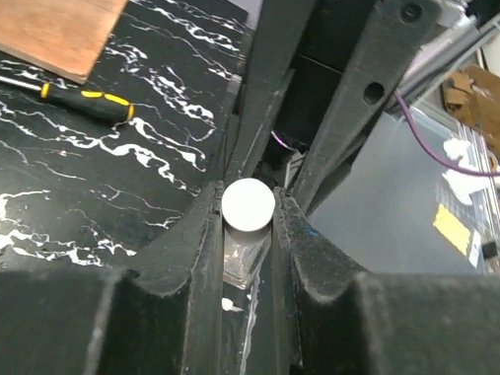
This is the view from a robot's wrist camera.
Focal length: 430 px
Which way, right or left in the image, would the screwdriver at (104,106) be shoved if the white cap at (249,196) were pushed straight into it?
left
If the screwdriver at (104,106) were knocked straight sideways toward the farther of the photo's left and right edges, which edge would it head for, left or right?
right
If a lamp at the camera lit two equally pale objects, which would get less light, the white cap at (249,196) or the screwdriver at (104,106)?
the screwdriver
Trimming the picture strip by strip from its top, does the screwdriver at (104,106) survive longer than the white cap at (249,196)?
no
